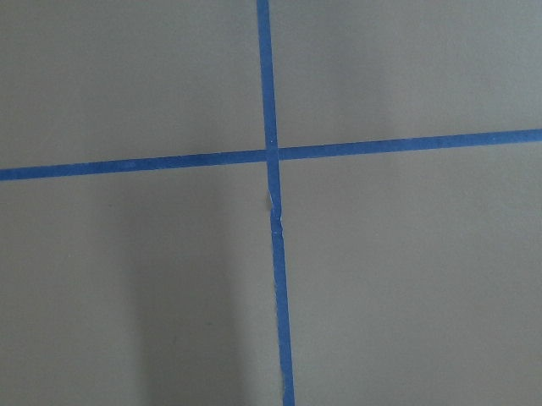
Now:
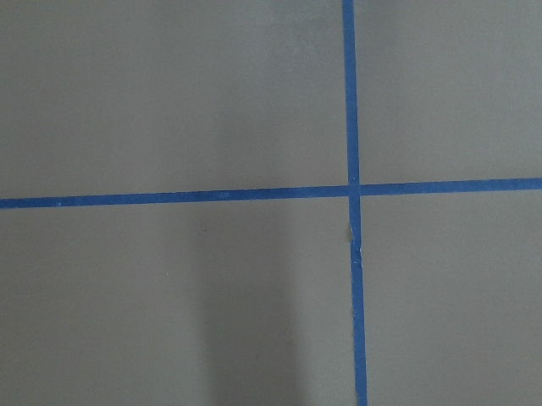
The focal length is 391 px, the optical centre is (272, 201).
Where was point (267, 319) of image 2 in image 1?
[183, 299]
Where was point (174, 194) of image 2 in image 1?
[72, 165]
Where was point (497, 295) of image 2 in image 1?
[423, 260]
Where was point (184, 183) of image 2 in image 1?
[82, 153]
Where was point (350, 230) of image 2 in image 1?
[269, 198]
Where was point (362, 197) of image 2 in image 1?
[280, 162]
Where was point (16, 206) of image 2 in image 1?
out of view
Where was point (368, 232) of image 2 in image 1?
[289, 199]
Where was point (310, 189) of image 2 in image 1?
[224, 154]
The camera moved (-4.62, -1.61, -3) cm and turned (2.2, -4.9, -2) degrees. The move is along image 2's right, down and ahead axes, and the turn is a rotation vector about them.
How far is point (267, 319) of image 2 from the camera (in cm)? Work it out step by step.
Same point in image 1: (183, 299)
Lens distortion: small
Corrected for the turn = (183, 299) rotated by (-2.2, 4.9, 2) degrees = (213, 311)
Disparity in x = 213 − 267 = -54 px
Pixels from centre = 213 − 272 = -59 px
Depth = (focal length × move right − pixels from centre × move ahead) ÷ disparity = (391 × (-4.62) − (-59) × (-3)) ÷ (-54) = (-1806.42 − 177) ÷ (-54) = -1983.42 ÷ (-54) = 36.7 cm
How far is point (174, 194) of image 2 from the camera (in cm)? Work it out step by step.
Same point in image 1: (72, 165)
Lens distortion: small
Corrected for the turn = (72, 165) rotated by (-2.2, 4.9, 2) degrees = (114, 175)
Disparity in x = 114 − 174 = -60 px
Pixels from centre = 114 − 272 = -158 px
Depth = (focal length × move right − pixels from centre × move ahead) ÷ disparity = (391 × (-4.62) − (-158) × (-3)) ÷ (-60) = (-1806.42 − 474) ÷ (-60) = -2280.42 ÷ (-60) = 38.0 cm
